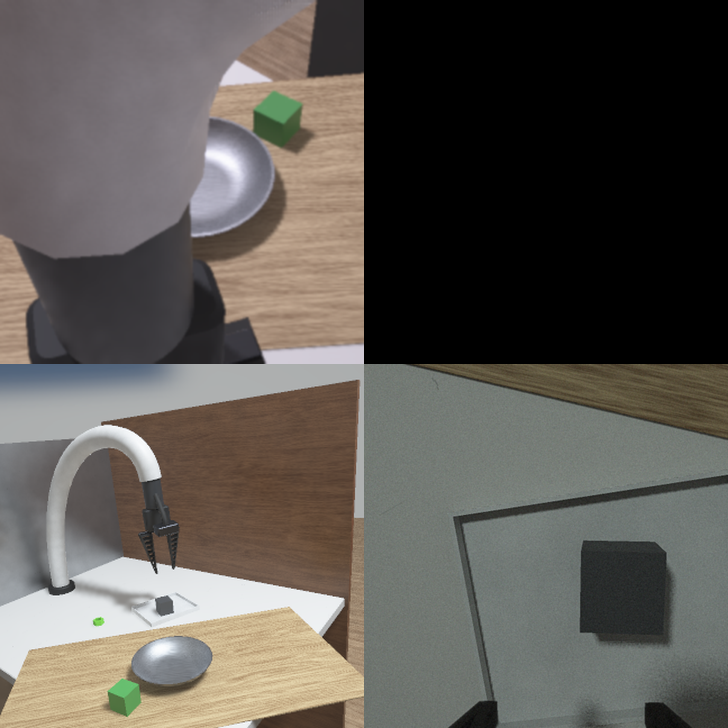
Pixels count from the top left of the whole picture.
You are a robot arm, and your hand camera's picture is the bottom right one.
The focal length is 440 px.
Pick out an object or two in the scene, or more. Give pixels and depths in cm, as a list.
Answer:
- cube [622, 588]: 20.1 cm

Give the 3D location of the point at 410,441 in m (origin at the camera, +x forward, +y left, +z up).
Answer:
(0.245, 0.075, 0.058)

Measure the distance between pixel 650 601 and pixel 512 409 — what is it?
0.12 m

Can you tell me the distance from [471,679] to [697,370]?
213mm

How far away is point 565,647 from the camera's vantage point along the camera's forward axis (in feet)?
0.81

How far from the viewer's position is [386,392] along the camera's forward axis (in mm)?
243

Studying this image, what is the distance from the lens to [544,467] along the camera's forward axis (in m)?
0.24

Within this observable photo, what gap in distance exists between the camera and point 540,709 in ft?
0.84

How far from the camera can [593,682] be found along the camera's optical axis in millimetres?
250

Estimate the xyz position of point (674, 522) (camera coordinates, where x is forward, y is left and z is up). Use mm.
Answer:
(232, -69, 13)

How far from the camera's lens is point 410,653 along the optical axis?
26.3 centimetres

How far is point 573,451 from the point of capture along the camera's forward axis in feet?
0.77

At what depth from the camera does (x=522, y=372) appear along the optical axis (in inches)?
9.08
